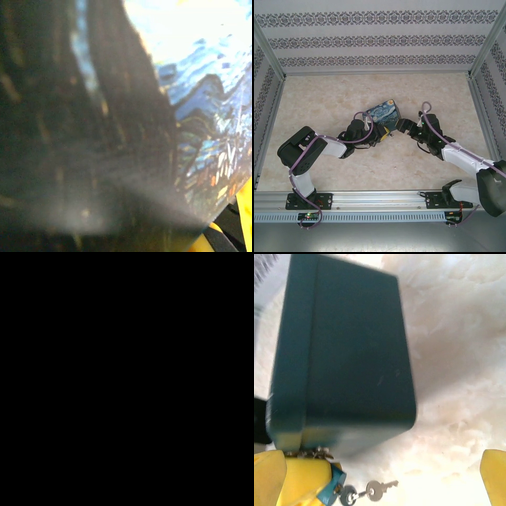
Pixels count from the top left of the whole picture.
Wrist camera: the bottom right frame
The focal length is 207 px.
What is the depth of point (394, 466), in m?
0.215
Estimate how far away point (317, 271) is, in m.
0.129
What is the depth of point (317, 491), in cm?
14.0
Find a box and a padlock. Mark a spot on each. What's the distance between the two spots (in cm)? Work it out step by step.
Box: pixel (346, 354), depth ≈ 11.1 cm
Padlock: pixel (332, 484), depth ≈ 14.3 cm
Gap across the image ≈ 8.8 cm
Depth gap = 14.3 − 11.1 = 3.2 cm
Distance = √(gap across the image² + depth gap²) = √(8.8² + 3.2²) = 9.4 cm
